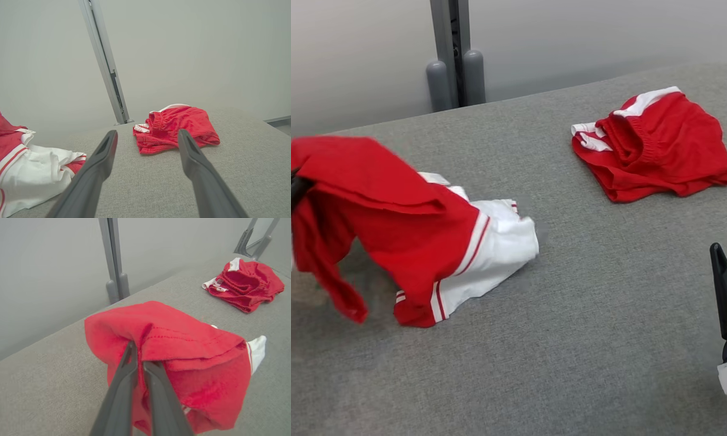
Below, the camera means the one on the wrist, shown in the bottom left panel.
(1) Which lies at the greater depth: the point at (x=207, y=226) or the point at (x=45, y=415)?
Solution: That's the point at (x=207, y=226).
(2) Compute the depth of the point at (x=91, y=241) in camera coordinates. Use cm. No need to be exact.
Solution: 46 centimeters, roughly.
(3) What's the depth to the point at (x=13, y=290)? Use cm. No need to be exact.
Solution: Maybe 42 centimeters.
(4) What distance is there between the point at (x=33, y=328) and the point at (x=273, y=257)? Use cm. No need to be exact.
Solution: 137 centimeters
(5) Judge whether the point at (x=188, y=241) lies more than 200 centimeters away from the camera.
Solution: No
